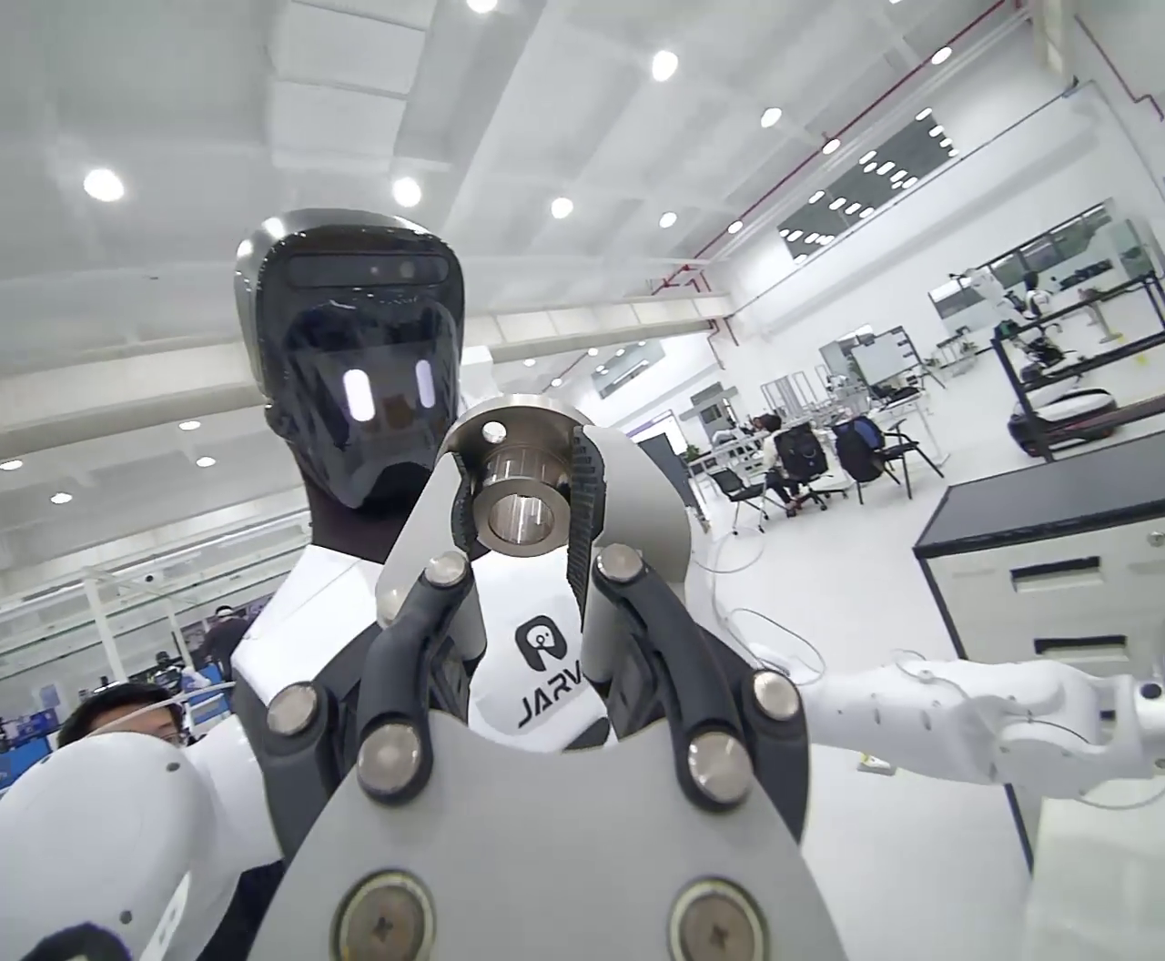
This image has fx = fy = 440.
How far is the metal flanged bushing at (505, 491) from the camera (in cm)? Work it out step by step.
Physical size ~ 5.0 cm
Opposite edges: (494, 551), (523, 395)
Size in pixels = sqrt((523 - 494)**2 + (551 - 395)**2) = 159 px
Distance = focal length * physical size / size in pixels = 440 * 5.0 / 159 = 13.8 cm
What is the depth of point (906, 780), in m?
1.170
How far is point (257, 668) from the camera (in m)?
0.268
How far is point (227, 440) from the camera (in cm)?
464.2
